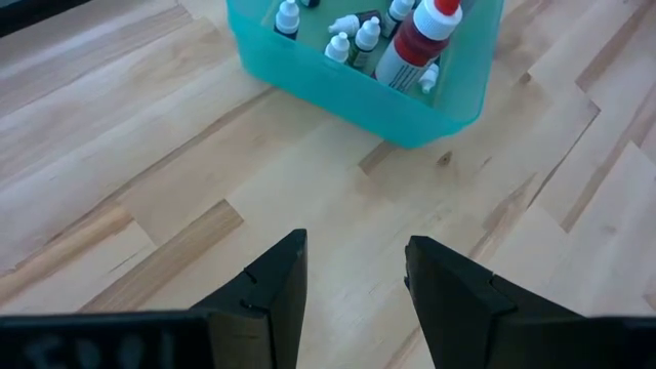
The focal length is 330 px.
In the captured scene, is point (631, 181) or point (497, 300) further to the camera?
point (631, 181)

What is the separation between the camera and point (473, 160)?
0.298 metres

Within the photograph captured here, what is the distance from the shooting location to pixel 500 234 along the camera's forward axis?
284mm

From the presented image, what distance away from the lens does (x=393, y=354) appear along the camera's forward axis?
0.768 feet

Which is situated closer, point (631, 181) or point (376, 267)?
point (376, 267)

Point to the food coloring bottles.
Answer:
(353, 30)

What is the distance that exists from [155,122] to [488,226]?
0.278 m

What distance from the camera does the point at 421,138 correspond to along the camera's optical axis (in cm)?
25.7

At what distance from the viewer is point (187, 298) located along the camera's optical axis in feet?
0.700

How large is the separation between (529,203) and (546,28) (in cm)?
22.1

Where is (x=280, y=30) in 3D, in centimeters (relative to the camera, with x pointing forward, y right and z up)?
(25.5, -3.9, 12.1)

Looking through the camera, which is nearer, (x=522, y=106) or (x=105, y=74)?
(x=105, y=74)

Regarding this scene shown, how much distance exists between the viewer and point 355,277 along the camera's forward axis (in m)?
0.243

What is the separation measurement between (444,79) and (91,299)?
1.068 feet

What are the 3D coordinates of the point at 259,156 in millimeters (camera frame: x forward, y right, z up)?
(251, -54, 24)

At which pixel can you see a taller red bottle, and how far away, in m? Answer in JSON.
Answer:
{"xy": [416, 41], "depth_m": 0.218}

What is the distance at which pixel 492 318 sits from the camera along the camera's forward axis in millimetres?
62

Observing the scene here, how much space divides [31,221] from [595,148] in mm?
484

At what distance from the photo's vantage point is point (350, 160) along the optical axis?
0.268m
